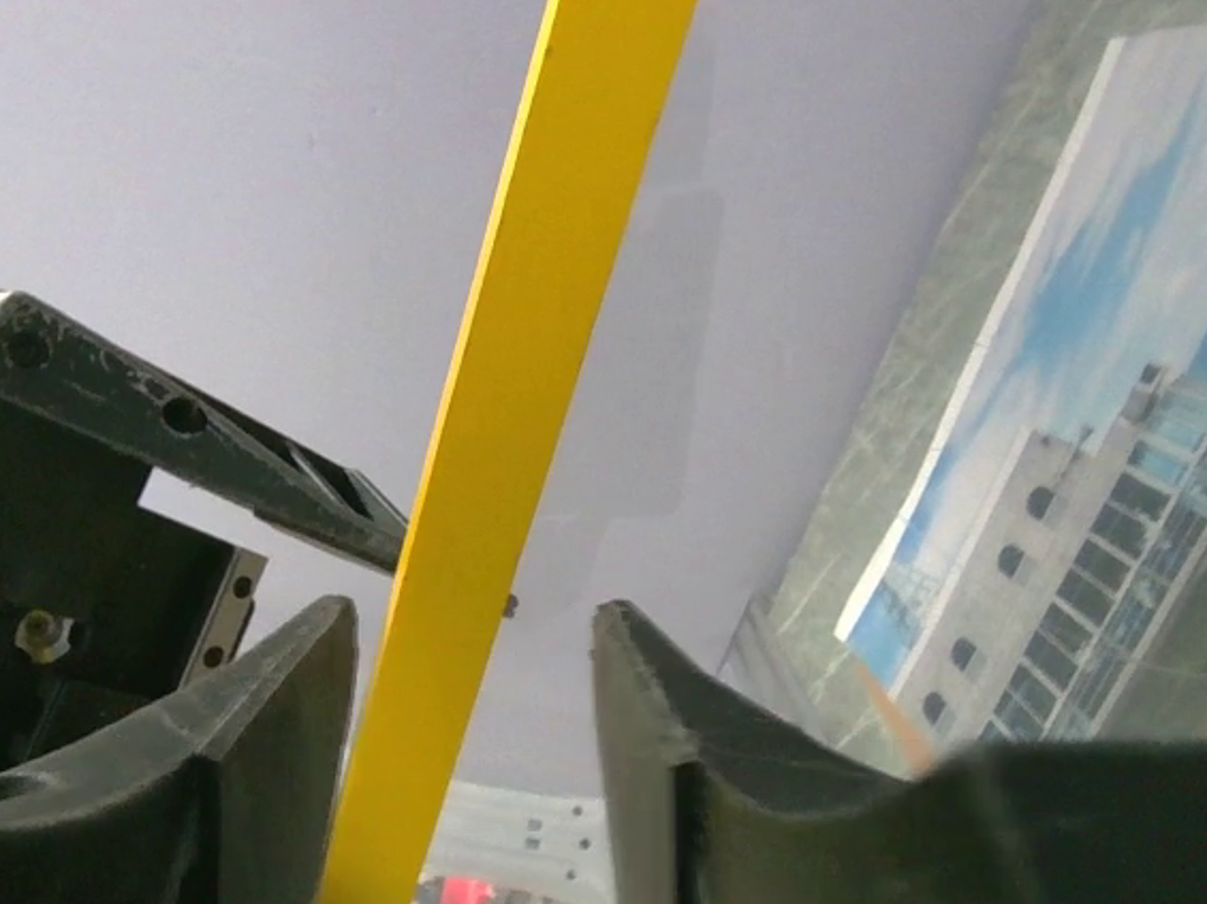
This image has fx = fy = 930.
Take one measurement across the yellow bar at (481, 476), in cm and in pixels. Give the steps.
Real span ≈ 1.8 cm
Edges: (428, 460), (538, 495)
Apparent span = √((538 - 428)² + (495 - 460)²) = 115 px
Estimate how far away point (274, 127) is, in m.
0.656
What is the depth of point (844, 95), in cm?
64.4
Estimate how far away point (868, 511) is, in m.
0.670
